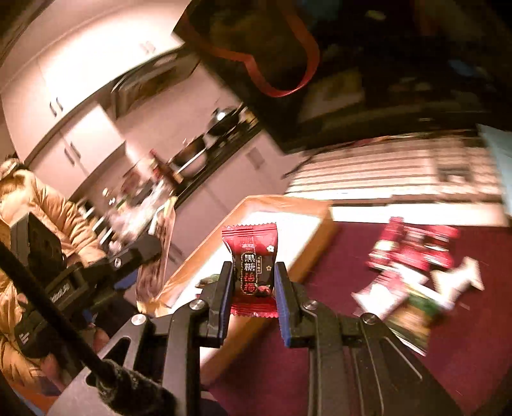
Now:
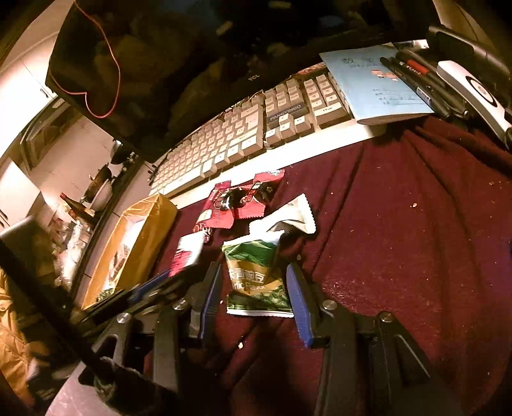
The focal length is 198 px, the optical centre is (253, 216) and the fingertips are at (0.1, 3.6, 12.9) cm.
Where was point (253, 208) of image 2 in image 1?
[440, 258]
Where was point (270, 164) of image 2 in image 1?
[444, 218]
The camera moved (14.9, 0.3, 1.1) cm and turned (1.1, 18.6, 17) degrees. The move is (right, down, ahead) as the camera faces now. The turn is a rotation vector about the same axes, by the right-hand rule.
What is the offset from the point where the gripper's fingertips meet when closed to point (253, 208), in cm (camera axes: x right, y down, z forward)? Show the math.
In image 1: (440, 258)
Lens distortion: too large to triangulate
Depth by eye: about 17.0 cm
Right of the camera = (x - centre x) * depth / focal length = (253 - 253) * 17.0 / 198 = 0.0 cm
Down from the camera = (y - centre y) * depth / focal length = (208 - 216) * 17.0 / 198 = -0.7 cm
From the fingertips = (right, down, depth) - fingertips = (0.0, -0.7, 17.0) - (0.1, 3.6, 12.9) = (-0.1, -4.3, 4.1) cm
Would the fingertips close on that exact spot? no
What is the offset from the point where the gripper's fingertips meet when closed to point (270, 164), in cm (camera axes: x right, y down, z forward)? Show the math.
In image 1: (444, 218)
Lens distortion: too large to triangulate
Depth by eye: about 21.5 cm
Right of the camera: about 1.9 cm
Down from the camera: about -5.9 cm
From the fingertips = (right, down, depth) - fingertips = (1.9, -5.9, 21.5) - (0.1, 3.6, 12.9) = (1.8, -9.5, 8.6) cm
Would the fingertips close on that exact spot? no
